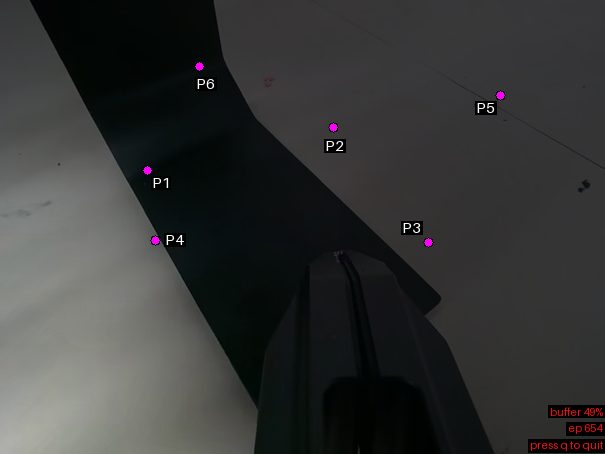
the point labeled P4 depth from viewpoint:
12 centimeters.
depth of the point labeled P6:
14 centimeters.
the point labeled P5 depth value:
19 centimeters.
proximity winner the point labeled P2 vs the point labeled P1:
The point labeled P1.
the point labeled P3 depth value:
13 centimeters.
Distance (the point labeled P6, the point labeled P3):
11 centimeters.
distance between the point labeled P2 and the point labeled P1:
8 centimeters.
